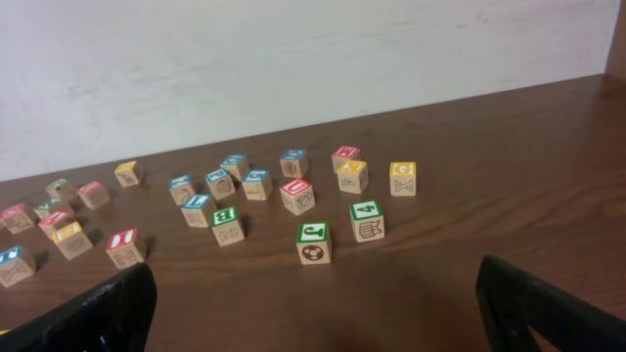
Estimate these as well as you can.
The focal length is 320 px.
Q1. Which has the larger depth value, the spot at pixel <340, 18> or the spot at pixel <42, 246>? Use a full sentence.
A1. Given the spot at pixel <340, 18> and the spot at pixel <42, 246>, the farther one from the lens is the spot at pixel <340, 18>.

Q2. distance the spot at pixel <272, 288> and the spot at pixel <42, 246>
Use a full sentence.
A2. The direct distance between the spot at pixel <272, 288> and the spot at pixel <42, 246> works out to 35.6 centimeters.

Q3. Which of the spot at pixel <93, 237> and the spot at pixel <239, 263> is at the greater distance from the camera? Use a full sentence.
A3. Of the spot at pixel <93, 237> and the spot at pixel <239, 263>, the one farther from the camera is the spot at pixel <93, 237>.

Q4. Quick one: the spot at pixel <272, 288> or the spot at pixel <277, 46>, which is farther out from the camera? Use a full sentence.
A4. Of the spot at pixel <277, 46> and the spot at pixel <272, 288>, the one sitting further away is the spot at pixel <277, 46>.

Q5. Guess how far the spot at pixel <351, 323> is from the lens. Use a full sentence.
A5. Looking through the camera, the spot at pixel <351, 323> is about 26.0 centimeters away.

